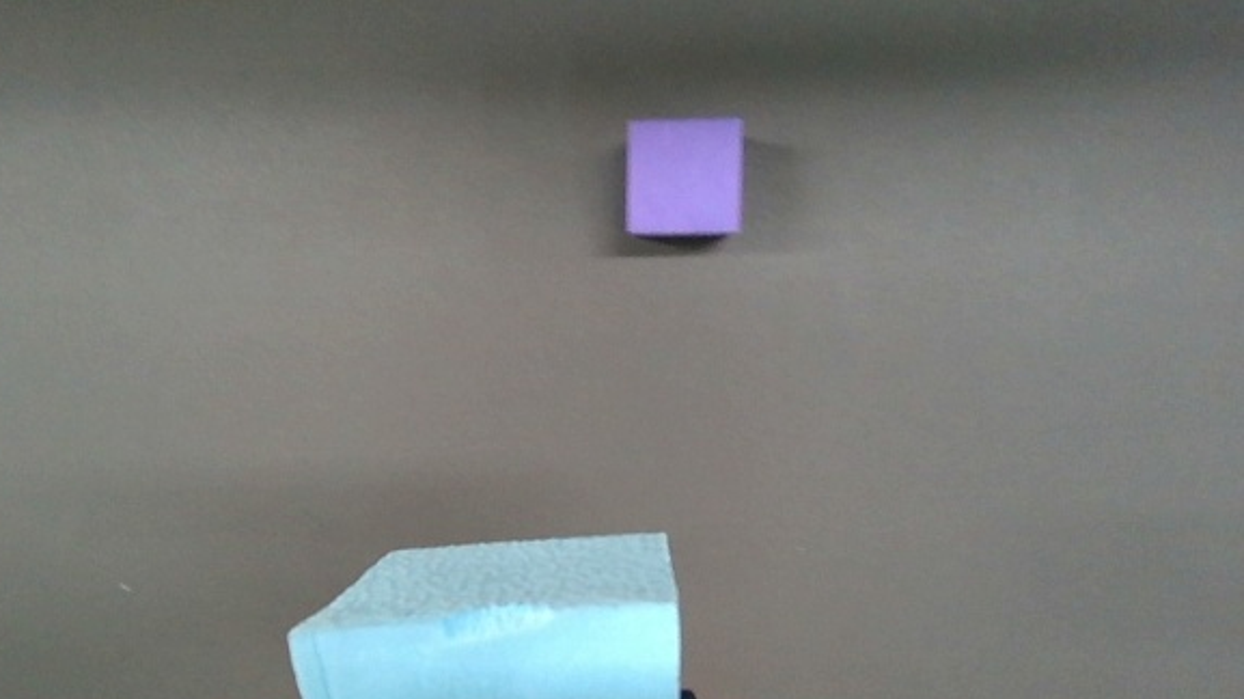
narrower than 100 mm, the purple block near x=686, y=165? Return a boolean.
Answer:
True
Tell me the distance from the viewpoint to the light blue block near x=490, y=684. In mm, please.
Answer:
119 mm.
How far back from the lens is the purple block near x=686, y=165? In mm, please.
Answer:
457 mm.
